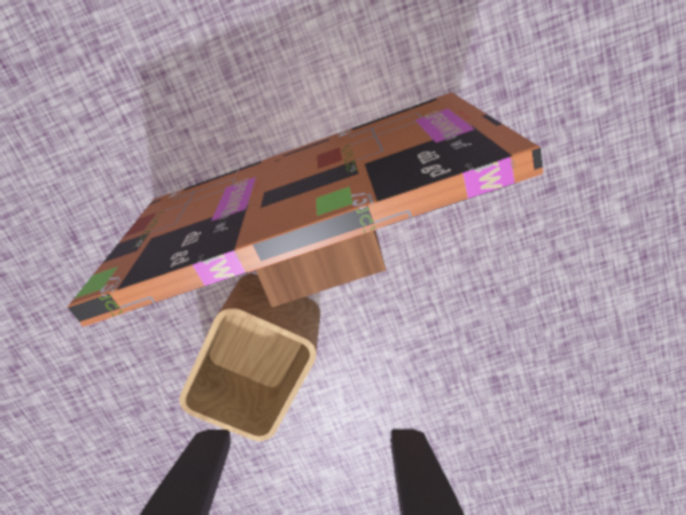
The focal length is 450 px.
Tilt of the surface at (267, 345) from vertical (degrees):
90
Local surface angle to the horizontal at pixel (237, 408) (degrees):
90
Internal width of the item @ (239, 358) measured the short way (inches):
2
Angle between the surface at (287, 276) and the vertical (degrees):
90
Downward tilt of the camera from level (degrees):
72
